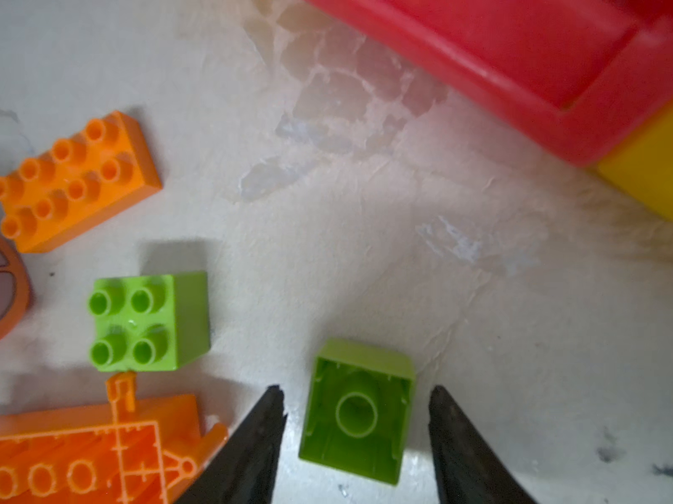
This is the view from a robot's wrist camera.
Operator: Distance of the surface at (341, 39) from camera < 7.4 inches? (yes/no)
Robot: Yes
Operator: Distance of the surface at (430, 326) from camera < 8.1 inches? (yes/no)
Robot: Yes
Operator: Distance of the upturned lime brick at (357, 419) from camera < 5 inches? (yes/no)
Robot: Yes
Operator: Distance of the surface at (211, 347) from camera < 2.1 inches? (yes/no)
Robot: No
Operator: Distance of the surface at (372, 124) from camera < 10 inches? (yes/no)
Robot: Yes
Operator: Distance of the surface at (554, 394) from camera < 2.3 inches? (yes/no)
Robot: No
